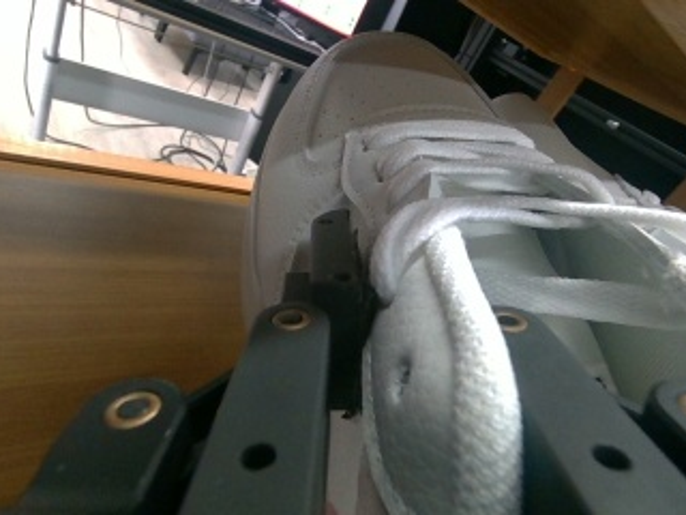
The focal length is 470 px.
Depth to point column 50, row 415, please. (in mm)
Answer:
Close to 150 mm.
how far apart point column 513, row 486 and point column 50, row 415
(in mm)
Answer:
Roughly 150 mm.
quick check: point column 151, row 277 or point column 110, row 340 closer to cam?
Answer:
Point column 110, row 340 is closer to the camera.
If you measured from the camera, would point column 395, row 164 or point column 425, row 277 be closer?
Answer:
I'd say point column 425, row 277.
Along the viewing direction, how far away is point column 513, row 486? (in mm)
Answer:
Its depth is about 58 mm.
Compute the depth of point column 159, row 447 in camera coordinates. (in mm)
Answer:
Roughly 55 mm.
